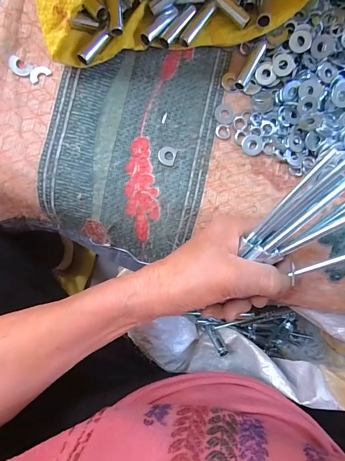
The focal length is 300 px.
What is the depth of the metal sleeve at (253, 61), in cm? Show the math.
Edge pixels: (264, 39), (238, 89)
True size ~ 5.0 cm
Size in the image = sqrt((264 - 238)**2 + (89 - 39)**2) = 56 px
Depth = focal length * true size / size in the image = 300 * 5.0 / 56 = 26.8 cm
